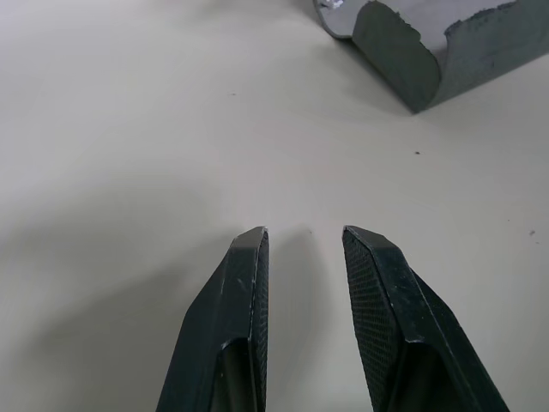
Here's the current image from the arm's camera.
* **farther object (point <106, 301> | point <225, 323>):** point <106, 301>
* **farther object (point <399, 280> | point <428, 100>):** point <428, 100>
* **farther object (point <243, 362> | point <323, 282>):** point <323, 282>
